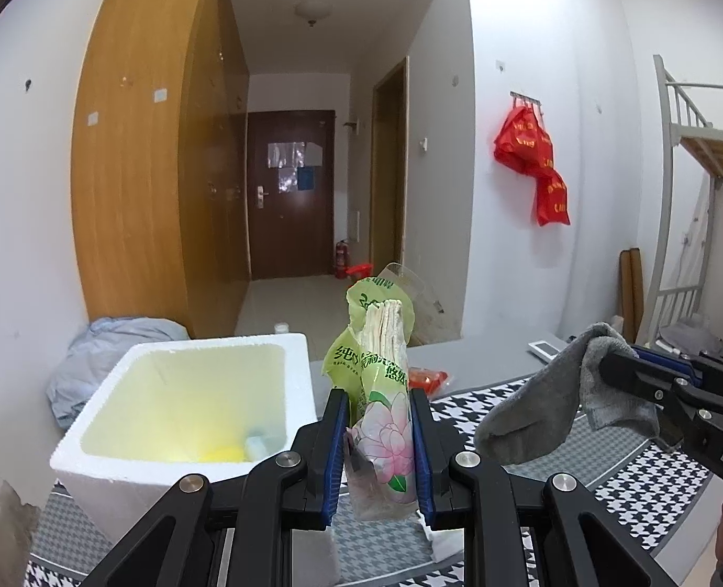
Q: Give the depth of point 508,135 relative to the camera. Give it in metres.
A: 1.193 m
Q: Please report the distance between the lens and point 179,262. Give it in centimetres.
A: 121.8 cm
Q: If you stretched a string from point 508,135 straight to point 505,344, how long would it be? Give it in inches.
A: 41.6 in
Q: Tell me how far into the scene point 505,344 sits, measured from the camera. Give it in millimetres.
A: 604 mm
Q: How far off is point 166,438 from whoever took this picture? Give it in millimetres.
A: 252 mm
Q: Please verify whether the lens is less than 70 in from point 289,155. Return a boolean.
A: False
